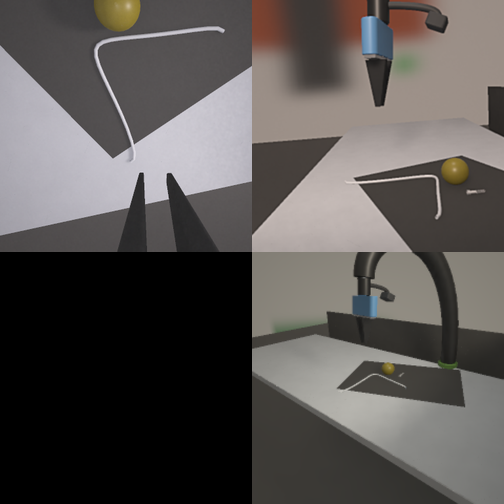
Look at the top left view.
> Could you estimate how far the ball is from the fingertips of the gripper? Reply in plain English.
The straight-line distance between the gripper tips and the ball is 18.5cm.
